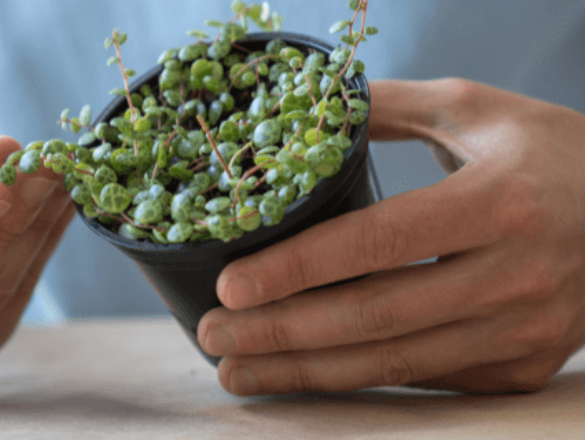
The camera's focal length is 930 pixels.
What does the pot rim at (291,209) measure lengthwise?
[A] 9.3 cm [B] 13.5 cm
Answer: [A] 9.3 cm
What's the minimum gripper opening that fits around the black plastic pot at (212,256)?
[A] 32.8 cm [B] 9.0 cm [C] 17.2 cm
Answer: [B] 9.0 cm
Give me the direct distance from the black plastic pot at (212,256) to the string of turtles plant at (213,129).
[A] 5.7 cm [B] 3.5 cm
Answer: [A] 5.7 cm
